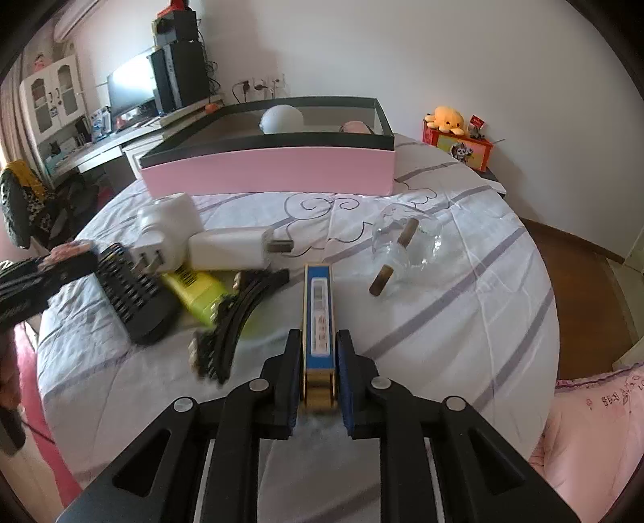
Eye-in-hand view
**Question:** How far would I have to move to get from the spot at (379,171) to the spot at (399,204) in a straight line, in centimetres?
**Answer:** 3.3 cm.

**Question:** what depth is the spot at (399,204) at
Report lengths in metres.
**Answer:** 0.202 m.

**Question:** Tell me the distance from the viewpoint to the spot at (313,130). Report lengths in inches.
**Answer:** 13.7 in.

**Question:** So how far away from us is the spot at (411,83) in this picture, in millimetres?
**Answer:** 873 mm.

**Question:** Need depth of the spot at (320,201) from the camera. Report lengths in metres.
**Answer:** 0.211 m.

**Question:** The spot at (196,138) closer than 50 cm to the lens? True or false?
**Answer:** True.

